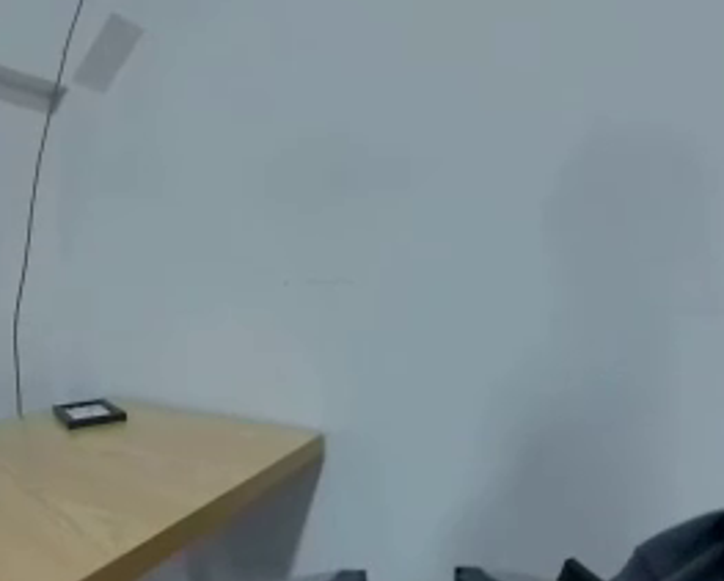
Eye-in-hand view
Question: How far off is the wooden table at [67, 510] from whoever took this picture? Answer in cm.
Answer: 39.3

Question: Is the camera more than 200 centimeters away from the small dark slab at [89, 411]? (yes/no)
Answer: No

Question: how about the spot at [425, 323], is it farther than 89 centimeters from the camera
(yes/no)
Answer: No

